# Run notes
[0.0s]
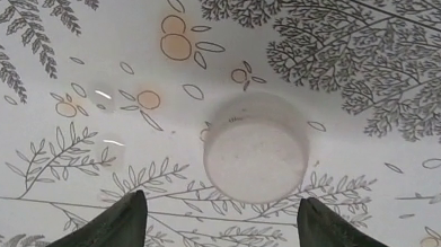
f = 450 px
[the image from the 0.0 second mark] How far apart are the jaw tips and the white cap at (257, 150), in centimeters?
Approx. 2.7 centimeters.

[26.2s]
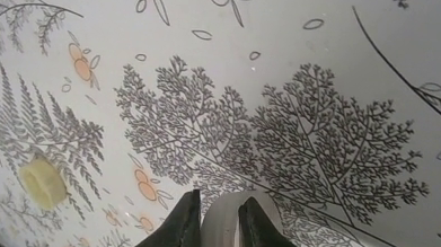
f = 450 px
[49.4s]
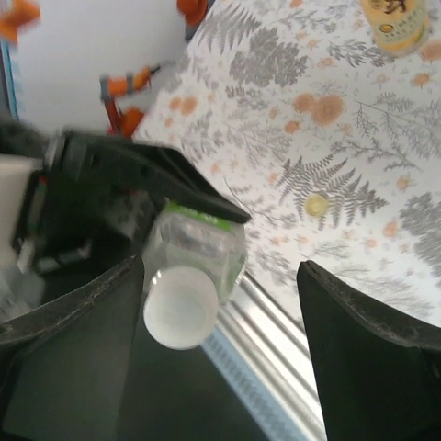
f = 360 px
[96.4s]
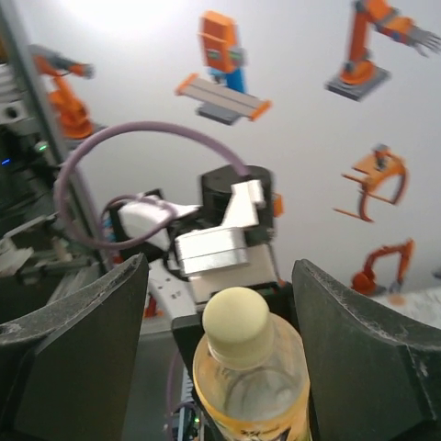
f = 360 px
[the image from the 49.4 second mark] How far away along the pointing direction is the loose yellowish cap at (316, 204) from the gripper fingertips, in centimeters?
Approx. 24.9 centimeters.

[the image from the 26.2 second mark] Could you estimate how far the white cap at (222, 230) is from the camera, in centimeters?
Approx. 14.0 centimeters.

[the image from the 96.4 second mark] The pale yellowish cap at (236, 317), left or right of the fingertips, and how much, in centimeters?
Right 0.7 centimeters.

